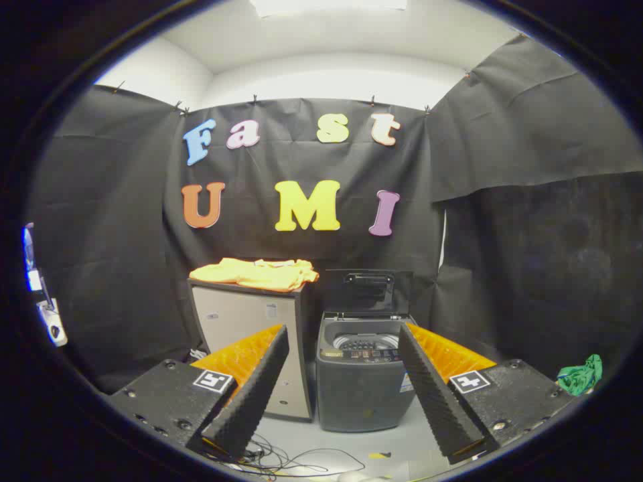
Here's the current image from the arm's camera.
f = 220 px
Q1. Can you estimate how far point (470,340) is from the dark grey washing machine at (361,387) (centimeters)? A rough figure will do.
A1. roughly 65 centimeters

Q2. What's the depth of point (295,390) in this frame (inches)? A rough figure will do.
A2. 25 inches from the camera.

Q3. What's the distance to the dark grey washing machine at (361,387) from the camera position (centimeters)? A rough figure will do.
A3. I'd say 57 centimeters.

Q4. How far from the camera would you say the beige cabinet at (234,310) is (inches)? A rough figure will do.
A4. The beige cabinet at (234,310) sits about 23 inches away.

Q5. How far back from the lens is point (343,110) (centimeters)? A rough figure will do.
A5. It's about 110 centimeters away.

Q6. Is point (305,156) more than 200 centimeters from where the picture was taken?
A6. No

